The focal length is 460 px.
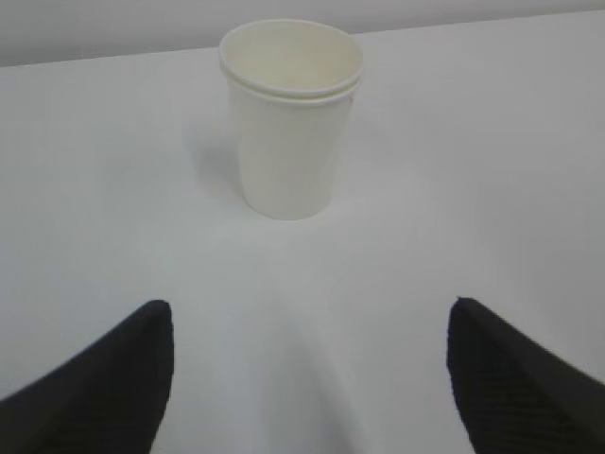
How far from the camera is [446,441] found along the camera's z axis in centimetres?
17.6

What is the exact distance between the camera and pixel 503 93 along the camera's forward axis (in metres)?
0.380

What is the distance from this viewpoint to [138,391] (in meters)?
0.089

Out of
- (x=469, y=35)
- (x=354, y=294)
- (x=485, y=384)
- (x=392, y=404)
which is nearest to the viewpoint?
(x=485, y=384)

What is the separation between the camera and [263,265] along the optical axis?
233mm

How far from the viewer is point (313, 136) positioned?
0.708 feet

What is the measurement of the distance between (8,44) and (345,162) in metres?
0.295

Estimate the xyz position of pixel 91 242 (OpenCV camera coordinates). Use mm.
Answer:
(-106, 16, 236)

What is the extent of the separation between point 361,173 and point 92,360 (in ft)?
0.745

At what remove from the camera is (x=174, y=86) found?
0.354 m

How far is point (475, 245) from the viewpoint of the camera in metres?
0.252

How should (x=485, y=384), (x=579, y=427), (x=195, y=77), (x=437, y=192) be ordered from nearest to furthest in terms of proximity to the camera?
(x=579, y=427) < (x=485, y=384) < (x=437, y=192) < (x=195, y=77)

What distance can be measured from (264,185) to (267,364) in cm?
9.1

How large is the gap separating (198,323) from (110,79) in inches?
9.14

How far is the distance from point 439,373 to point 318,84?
0.493 ft

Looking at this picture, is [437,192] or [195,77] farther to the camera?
[195,77]

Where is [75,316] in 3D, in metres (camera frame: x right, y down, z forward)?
(-0.099, 0.046, 0.204)

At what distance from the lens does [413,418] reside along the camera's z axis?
18.1cm

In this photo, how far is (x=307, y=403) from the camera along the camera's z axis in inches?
7.20

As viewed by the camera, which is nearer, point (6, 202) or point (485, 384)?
point (485, 384)

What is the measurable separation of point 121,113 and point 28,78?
8.8 centimetres

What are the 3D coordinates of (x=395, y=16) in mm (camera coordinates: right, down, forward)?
(97, -203, 488)
